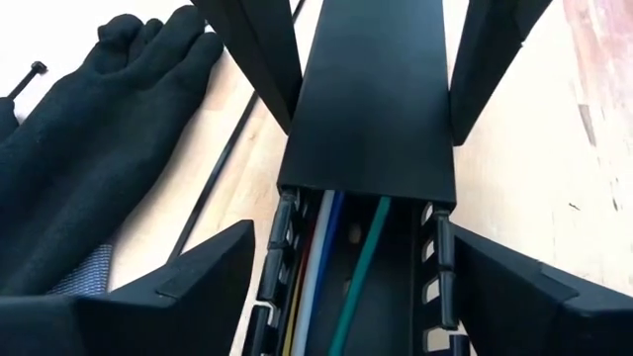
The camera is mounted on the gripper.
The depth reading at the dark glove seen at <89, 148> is 15.6 centimetres.
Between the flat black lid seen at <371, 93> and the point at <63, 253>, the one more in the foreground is the flat black lid seen at <371, 93>.
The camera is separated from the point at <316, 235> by 9.7 centimetres.
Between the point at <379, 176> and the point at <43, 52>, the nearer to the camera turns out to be the point at <379, 176>.
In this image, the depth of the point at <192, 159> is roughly 16.6 centimetres.
